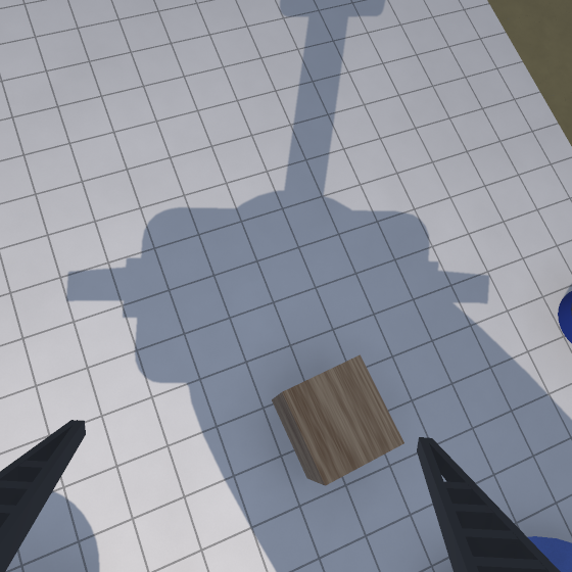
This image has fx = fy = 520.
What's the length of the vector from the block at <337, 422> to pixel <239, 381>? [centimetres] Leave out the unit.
8.0

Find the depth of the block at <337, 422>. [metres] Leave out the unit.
0.278

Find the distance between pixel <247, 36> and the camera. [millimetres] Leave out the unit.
411

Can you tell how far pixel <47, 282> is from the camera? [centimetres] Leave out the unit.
33.6

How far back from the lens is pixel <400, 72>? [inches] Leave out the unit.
16.5

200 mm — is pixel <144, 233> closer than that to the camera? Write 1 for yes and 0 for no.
0

